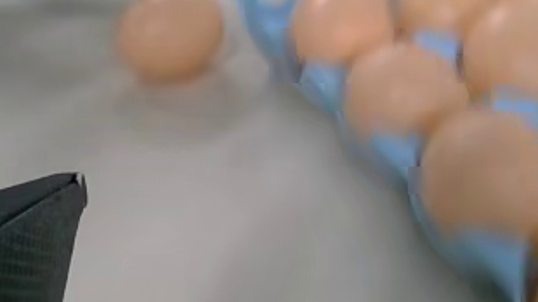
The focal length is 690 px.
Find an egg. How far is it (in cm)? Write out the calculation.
Pixel: (167, 39)
Opposite edges: (115, 34), (223, 34)
Apparent span = 223 - 115 = 108 px
Real span ~ 4.5 cm
Distance = focal length * real span / apparent span = 690 * 4.5 / 108 = 28.8 cm
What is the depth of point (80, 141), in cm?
27.0
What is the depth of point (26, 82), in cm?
30.9
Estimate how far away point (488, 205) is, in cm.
17.7
